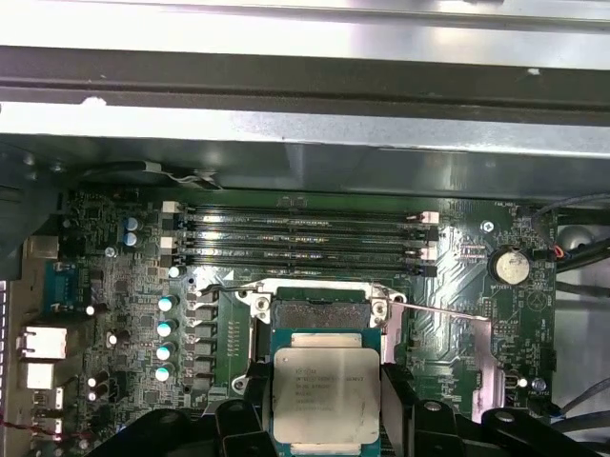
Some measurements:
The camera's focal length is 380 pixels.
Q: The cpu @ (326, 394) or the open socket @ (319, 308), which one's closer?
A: The cpu is closer.
